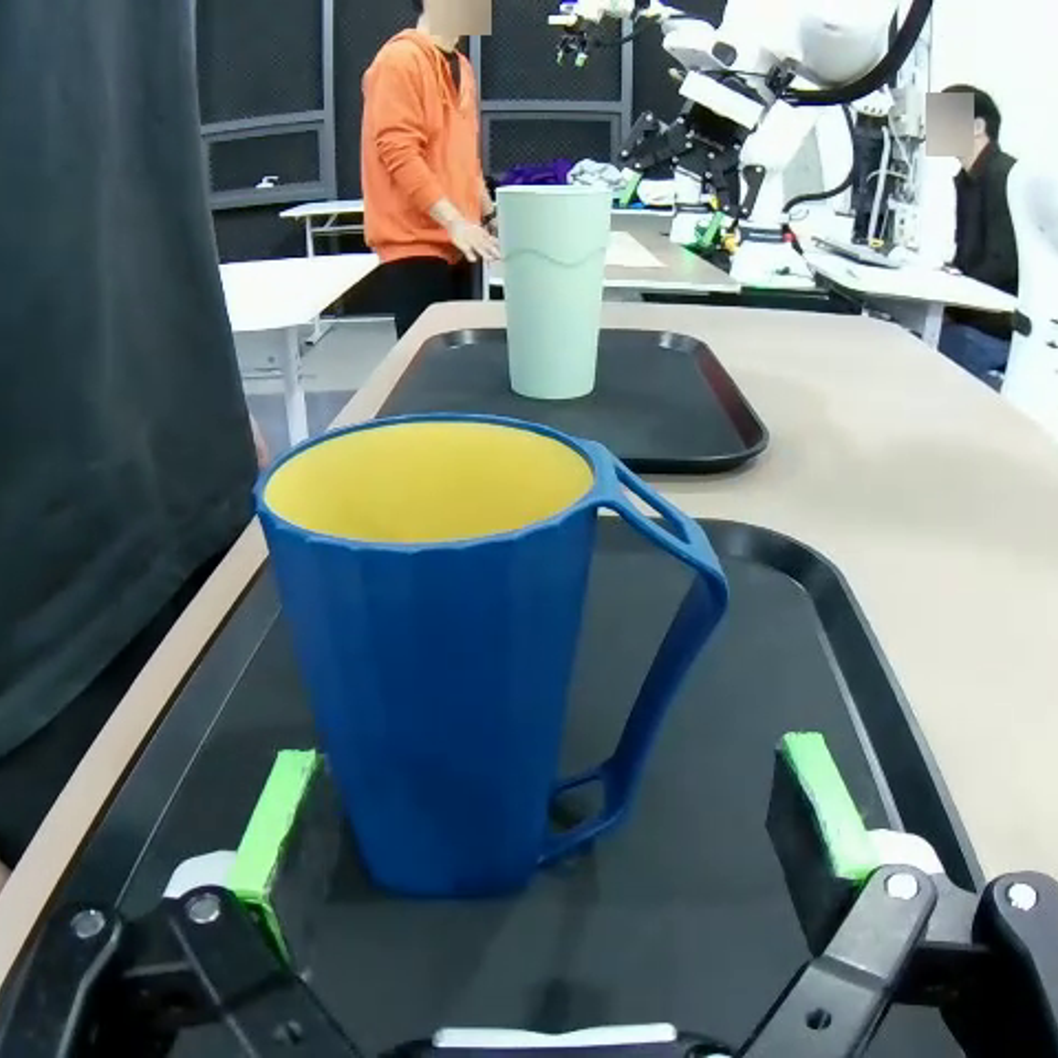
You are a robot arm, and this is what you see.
Between the black tray at (668, 408) and the mug at (457, 490), the object deeper in the scene is the black tray.
The mug at (457, 490) is roughly 97 mm across.
From the look of it, the handle at (708, 596) is 182 mm from the camera.
